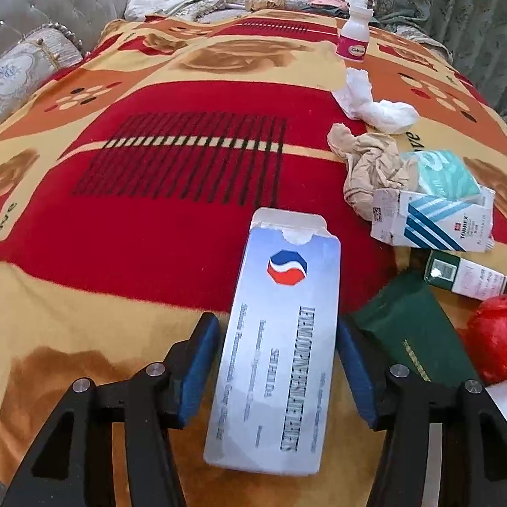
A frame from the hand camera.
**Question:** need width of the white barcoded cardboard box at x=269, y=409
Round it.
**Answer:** About 4 centimeters.

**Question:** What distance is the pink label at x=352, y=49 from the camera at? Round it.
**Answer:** Around 32 centimeters.

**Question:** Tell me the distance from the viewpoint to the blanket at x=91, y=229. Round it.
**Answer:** 14 centimeters from the camera.

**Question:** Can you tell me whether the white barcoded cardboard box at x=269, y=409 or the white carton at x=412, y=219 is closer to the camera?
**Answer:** The white barcoded cardboard box is closest.

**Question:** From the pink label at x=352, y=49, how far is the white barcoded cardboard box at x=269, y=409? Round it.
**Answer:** Approximately 48 centimeters.

